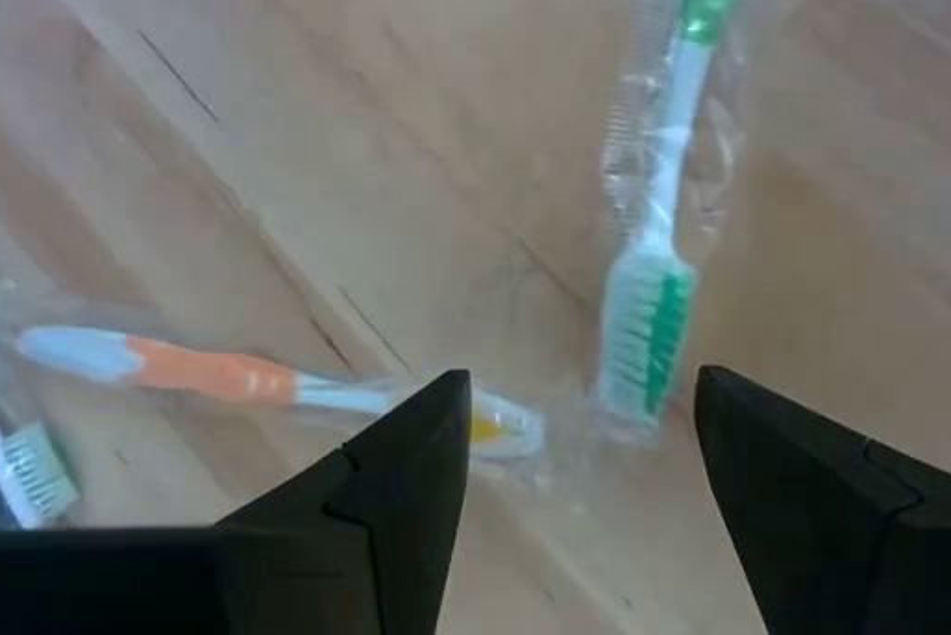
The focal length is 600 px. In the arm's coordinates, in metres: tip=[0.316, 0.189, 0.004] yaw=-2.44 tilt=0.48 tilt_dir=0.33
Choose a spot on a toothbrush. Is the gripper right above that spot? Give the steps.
Toothbrush: pixel (654, 276)
Spot straight below the gripper: (607, 388)
Offset right in the image ≈ 0.008 m
Offset up in the image ≈ 0.022 m
Image right, in the arm's axes = (cos(yaw), sin(yaw)) = (cos(-2.44), sin(-2.44)) = (-0.764, -0.645)
Image up, in the arm's axes = (-sin(yaw), cos(yaw)) = (0.645, -0.764)
Move = offset right × image right + offset up × image up = 0.008 × (-0.764, -0.645) + 0.022 × (0.645, -0.764) = (0.008, -0.022) m
Goal = tip + move = (0.316, 0.189) + (0.008, -0.022) = (0.324, 0.167) m
Length of the move = √(0.008² + (-0.022)²) = 0.023 m
Lined up (within 0.02 m)? 0.023 ≥ 0.02, so no
